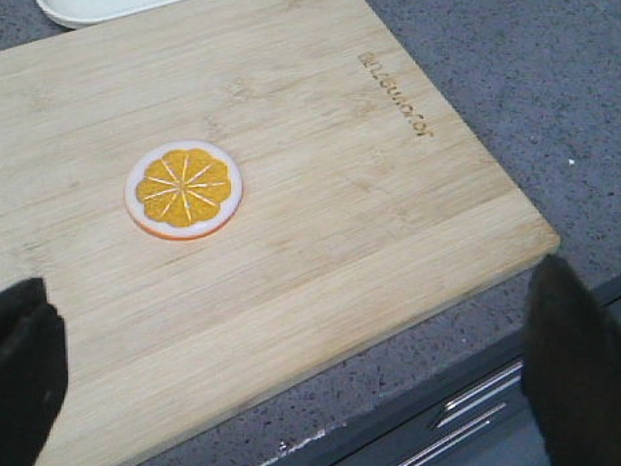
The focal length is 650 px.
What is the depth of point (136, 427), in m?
0.26
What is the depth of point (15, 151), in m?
0.33
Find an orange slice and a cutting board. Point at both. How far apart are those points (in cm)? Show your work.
Orange slice: at (184, 186), depth: about 32.4 cm
Cutting board: at (378, 215), depth: about 32.7 cm
Offset across the image: about 9.7 cm
Depth offset = 32.7 - 32.4 = 0.3 cm
Total distance = sqrt(offset across the image^2 + depth offset^2) = sqrt(9.7^2 + 0.3^2) = 9.7 cm
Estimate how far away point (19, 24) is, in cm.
40.3
